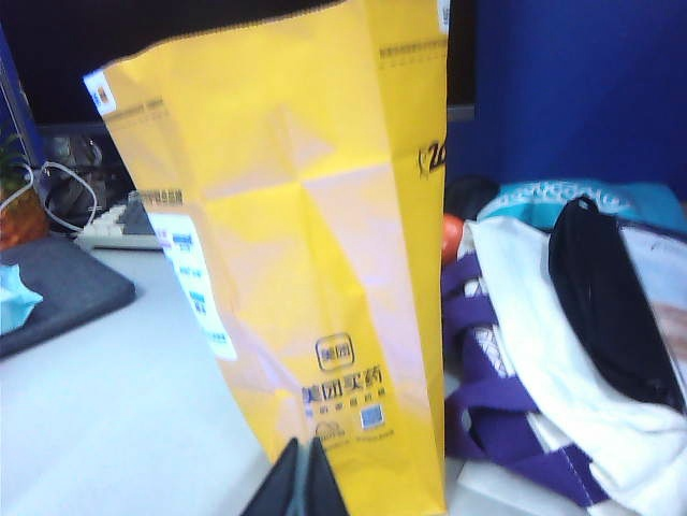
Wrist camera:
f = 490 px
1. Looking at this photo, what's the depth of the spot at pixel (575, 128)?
Somewhere near 636 mm.
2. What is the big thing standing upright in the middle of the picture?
A yellow paper bag
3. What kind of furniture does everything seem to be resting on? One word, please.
Desk
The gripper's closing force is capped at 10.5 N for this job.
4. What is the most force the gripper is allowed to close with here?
10.5 N
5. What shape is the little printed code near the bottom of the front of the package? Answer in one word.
Square
